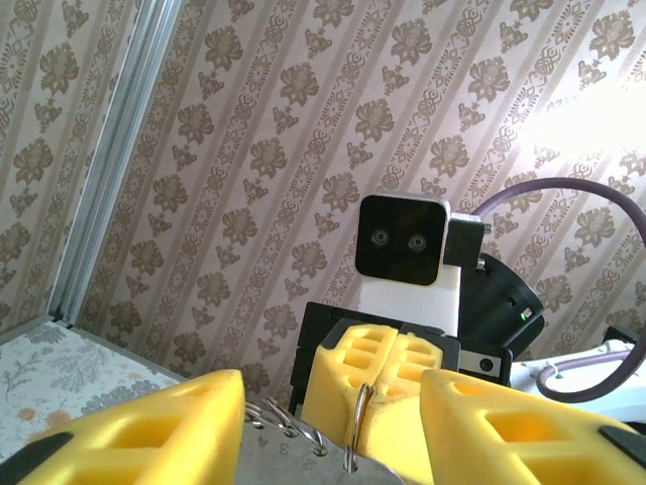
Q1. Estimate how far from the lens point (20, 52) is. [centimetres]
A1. around 46.6 centimetres

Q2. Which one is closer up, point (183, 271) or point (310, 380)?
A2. point (310, 380)

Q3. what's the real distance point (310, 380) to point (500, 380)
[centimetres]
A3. around 9.8 centimetres

